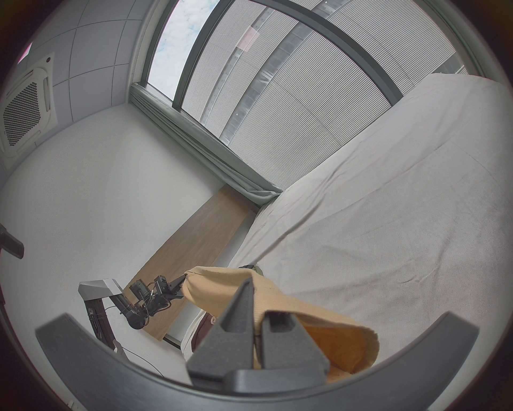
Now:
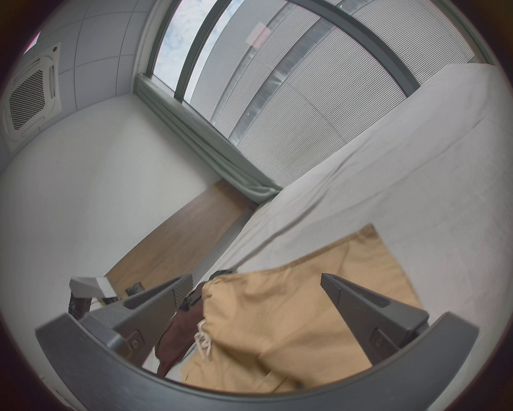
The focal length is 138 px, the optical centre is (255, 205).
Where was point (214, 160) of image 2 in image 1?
[218, 167]
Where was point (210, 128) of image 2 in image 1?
[211, 136]
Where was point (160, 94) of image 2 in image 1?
[158, 103]
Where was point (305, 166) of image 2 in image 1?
[301, 170]
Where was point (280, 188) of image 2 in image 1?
[280, 190]
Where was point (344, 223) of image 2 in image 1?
[339, 221]
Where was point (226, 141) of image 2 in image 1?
[226, 147]
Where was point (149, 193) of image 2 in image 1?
[160, 203]
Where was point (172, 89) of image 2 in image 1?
[170, 98]
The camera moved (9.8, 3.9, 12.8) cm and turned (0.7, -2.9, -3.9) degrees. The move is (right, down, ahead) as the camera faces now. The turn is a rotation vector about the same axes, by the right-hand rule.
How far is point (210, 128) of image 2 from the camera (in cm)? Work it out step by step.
Same point in image 1: (211, 136)
Lens distortion: too large to triangulate
Estimated depth: about 114.1 cm
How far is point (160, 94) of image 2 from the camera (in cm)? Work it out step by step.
Same point in image 1: (158, 103)
Lens distortion: too large to triangulate
Estimated depth: about 108.4 cm
